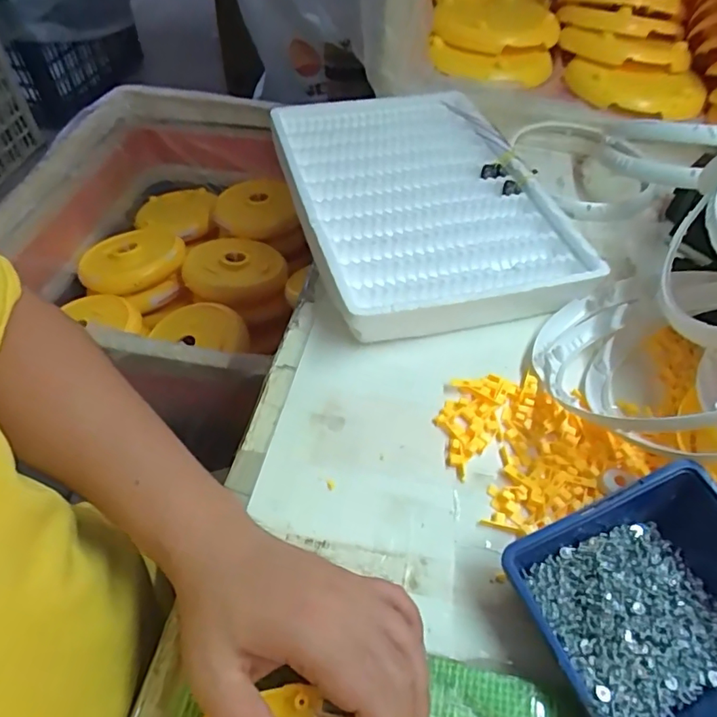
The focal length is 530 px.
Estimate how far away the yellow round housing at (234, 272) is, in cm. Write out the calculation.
Endpoints: (181, 272), (287, 272)
Actual size ~ 19.1 cm
Size in pixels = 287 - 181 = 106 px
Depth = focal length * actual size / size in pixels = 530 * 19.1 / 106 = 95.5 cm
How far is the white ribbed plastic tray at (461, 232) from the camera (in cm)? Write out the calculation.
Endpoints: (314, 261), (605, 263)
Actual size ~ 30.5 cm
Size in pixels = sqrt((605 - 314)**2 + (263 - 261)**2) = 291 px
Depth = focal length * actual size / size in pixels = 530 * 30.5 / 291 = 55.5 cm
